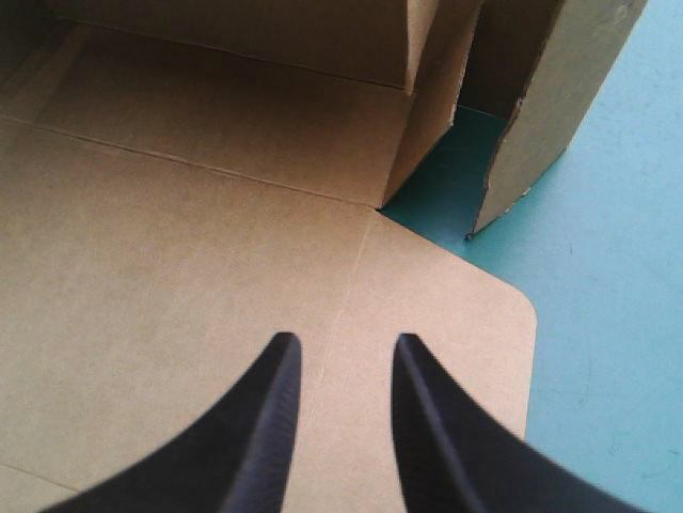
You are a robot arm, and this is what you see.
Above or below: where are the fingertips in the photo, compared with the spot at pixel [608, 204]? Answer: Below.
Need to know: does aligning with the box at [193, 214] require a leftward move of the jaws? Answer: Yep.
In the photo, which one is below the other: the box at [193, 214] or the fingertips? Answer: The fingertips.
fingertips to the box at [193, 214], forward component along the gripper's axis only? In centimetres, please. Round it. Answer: Roughly 19 cm.
